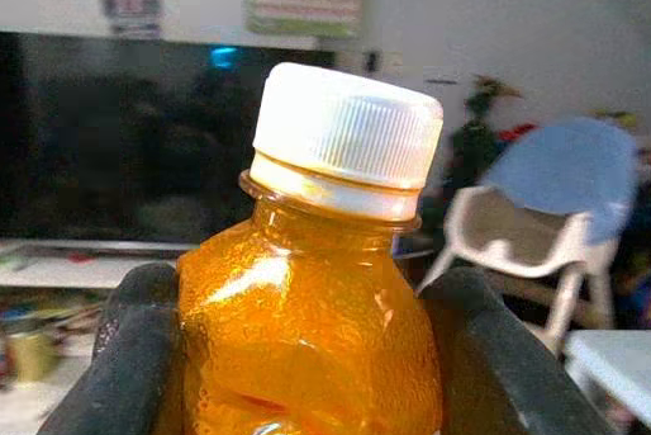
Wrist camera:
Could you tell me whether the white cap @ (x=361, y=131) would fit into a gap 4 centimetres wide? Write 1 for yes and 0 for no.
1
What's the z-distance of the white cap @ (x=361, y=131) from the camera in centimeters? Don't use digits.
Seven centimetres.
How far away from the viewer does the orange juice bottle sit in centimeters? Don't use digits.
Seven centimetres.
